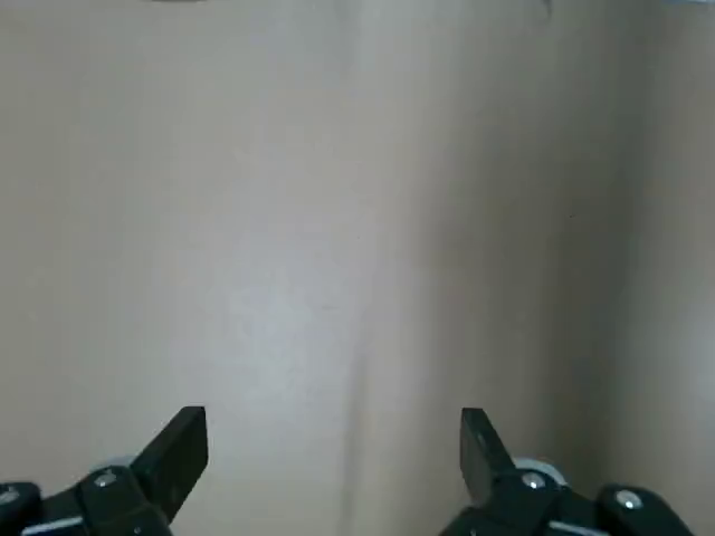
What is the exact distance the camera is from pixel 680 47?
23.29 inches

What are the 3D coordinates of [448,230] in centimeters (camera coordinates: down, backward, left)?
(-6.2, -61.4, -12.6)

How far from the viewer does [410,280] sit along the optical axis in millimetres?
620

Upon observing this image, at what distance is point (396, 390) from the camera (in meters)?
0.632

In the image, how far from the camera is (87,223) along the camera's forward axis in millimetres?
622

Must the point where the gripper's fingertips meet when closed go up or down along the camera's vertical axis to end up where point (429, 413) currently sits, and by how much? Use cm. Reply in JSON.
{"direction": "down", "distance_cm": 15.4}

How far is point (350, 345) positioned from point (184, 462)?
505 millimetres

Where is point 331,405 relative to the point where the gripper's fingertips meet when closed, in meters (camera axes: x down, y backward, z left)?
(0.142, -0.478, 0.033)

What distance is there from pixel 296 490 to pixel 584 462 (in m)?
0.430

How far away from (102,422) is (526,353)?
63.7 cm

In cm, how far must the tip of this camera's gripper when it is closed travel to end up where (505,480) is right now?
7.0

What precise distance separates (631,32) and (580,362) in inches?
18.31

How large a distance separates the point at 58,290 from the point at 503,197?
2.160 ft

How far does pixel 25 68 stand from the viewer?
608 millimetres

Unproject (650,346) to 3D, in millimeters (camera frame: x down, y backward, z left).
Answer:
(105, -622, -422)

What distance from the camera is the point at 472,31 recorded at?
0.595m

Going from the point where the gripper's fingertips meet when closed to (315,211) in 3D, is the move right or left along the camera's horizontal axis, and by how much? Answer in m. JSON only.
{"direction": "left", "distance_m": 0.054}

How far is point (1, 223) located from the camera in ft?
2.050

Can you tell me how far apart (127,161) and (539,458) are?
2.421ft

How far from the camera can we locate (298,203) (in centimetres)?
61.4

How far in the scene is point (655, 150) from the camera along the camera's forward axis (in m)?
0.602

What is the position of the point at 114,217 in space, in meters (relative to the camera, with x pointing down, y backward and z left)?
(-0.082, -0.620, 0.353)
